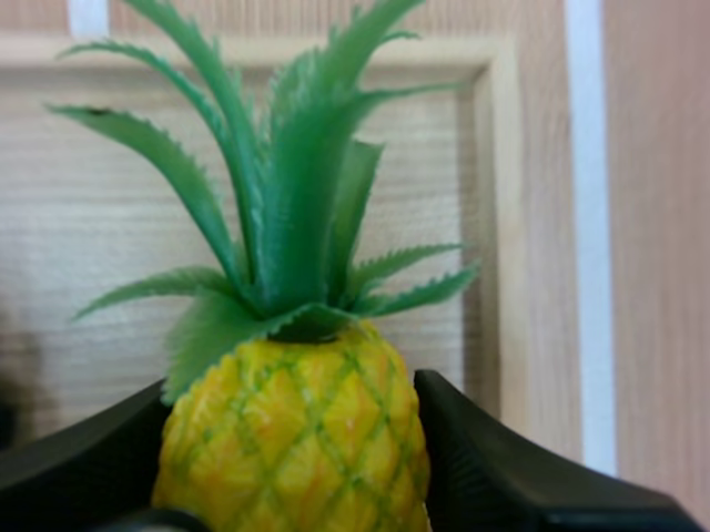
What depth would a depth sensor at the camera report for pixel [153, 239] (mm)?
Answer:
Approx. 132 millimetres.
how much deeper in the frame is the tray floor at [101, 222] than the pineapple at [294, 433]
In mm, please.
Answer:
Approx. 56 millimetres.
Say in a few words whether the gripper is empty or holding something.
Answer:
Holding something
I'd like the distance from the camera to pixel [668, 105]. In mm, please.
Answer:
Approx. 148 millimetres.
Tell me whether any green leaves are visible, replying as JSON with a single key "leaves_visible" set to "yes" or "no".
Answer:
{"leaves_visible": "yes"}
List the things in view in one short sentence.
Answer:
A toy pineapple with green leaves, black gripper fingers, a wooden tray and a wood-grain surface with pale stripes are in view.
